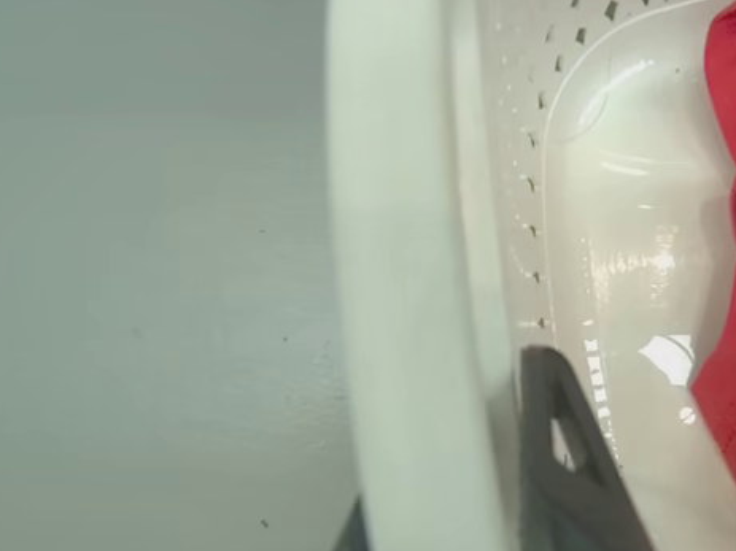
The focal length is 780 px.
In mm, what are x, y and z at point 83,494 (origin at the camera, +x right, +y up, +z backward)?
(-81, -64, -234)

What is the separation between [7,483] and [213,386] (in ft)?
0.221

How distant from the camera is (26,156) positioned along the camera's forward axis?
9.47 inches

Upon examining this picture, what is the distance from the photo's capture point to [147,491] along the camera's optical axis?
0.231 metres

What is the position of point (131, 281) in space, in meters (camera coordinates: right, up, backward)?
(-0.066, -0.002, -0.236)

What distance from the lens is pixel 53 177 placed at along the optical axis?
24.0 centimetres

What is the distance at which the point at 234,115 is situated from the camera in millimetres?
233

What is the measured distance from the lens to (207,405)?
0.755 ft

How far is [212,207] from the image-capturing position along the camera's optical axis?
0.767 feet

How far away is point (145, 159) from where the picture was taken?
23.6 cm

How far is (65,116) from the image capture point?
0.784ft

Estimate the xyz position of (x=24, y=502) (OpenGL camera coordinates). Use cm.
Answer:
(-9.8, -6.6, -23.6)

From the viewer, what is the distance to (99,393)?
0.235 meters
